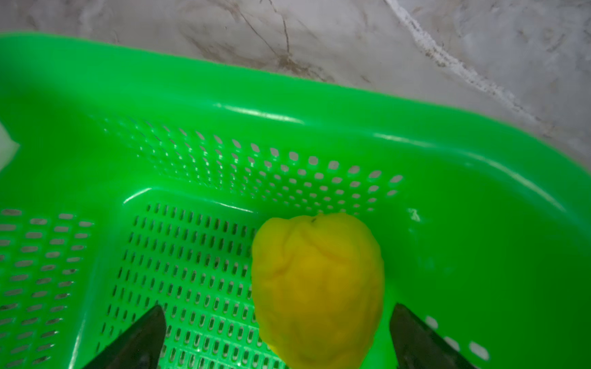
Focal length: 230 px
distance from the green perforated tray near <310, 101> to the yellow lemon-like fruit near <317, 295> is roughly 6.6 cm
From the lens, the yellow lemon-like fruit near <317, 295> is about 8.8 cm away.
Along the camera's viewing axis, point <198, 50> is 18.0 cm out.
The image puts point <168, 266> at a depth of 15.0 cm.
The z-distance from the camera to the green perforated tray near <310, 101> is 7.1 cm.
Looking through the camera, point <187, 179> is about 14.7 cm away.
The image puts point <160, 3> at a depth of 18.7 cm.
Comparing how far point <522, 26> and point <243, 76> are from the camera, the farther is point <522, 26>.
